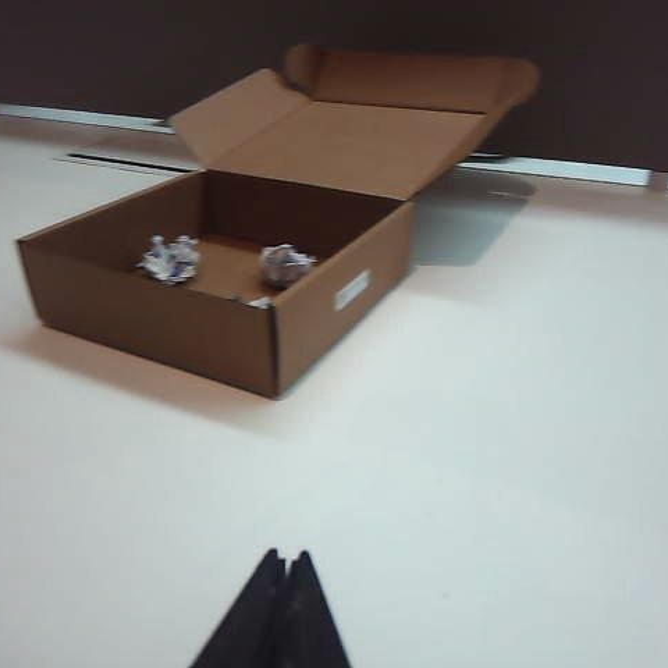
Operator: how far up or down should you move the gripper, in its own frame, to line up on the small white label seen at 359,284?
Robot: down: 0.113 m
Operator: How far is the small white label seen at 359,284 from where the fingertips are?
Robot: ~0.336 m
